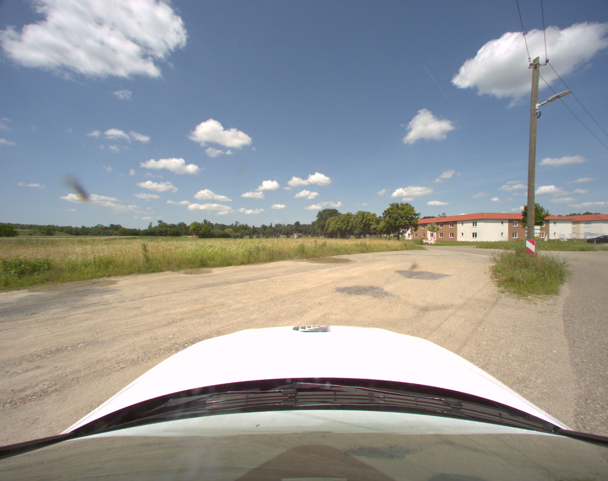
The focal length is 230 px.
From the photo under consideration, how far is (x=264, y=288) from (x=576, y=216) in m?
100

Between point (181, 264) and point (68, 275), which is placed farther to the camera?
point (181, 264)

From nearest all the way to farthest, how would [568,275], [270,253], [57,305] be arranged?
[57,305], [568,275], [270,253]

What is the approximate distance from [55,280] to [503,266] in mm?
16516

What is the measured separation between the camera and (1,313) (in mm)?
5019

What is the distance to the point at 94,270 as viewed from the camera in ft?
31.4

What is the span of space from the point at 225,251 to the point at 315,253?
273 inches

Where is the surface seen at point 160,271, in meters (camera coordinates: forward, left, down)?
(10.61, 6.91, 1.50)

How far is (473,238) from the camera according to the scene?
5688cm

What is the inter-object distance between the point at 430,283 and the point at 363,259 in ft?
28.4

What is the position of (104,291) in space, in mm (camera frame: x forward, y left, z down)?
(7048, 6314, 1591)

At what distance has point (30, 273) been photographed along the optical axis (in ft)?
27.5

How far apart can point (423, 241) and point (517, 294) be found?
4111 centimetres

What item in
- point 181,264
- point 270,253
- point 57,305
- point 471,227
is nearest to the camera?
point 57,305

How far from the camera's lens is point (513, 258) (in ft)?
26.9

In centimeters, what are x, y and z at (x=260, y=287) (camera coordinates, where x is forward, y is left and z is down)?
(713, 151, 151)

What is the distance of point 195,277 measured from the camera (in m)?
9.33

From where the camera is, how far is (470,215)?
60.9 m

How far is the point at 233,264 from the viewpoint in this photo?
13.4 meters

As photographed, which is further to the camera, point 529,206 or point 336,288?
point 529,206

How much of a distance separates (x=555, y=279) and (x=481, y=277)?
1838mm

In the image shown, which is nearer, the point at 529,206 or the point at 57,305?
the point at 57,305

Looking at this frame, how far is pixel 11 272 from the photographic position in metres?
8.22
